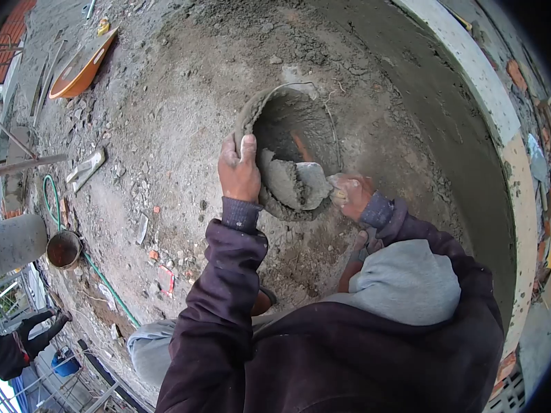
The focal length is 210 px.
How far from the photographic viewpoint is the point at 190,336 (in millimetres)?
222

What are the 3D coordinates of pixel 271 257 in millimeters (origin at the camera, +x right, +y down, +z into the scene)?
(-9, 142, 587)

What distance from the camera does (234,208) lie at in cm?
28.0

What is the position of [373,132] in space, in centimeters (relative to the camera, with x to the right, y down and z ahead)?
(26.3, -19.8, 49.8)

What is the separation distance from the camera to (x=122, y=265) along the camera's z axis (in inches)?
28.75

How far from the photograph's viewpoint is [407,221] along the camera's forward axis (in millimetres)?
313

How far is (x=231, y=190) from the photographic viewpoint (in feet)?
0.92

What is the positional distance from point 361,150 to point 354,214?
248mm

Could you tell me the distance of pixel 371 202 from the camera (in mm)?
333

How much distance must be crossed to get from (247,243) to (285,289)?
38.6 cm

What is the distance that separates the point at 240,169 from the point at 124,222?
0.68m

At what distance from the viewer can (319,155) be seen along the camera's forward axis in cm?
47.4

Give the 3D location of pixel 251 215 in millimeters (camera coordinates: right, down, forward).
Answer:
(-33, 13, 293)

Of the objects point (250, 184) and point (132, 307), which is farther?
point (132, 307)

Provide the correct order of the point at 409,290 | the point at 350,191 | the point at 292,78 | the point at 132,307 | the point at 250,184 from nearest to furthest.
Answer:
the point at 409,290
the point at 250,184
the point at 350,191
the point at 292,78
the point at 132,307

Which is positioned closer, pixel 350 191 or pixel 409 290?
pixel 409 290

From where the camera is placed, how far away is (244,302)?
0.29 m

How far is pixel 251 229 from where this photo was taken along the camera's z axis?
0.991 ft

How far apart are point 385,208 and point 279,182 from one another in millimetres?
185

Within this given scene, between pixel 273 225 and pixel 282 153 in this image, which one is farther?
pixel 273 225

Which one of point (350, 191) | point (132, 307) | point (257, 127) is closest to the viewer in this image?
point (350, 191)

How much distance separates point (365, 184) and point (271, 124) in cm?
25.0

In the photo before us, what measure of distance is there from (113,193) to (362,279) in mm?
879
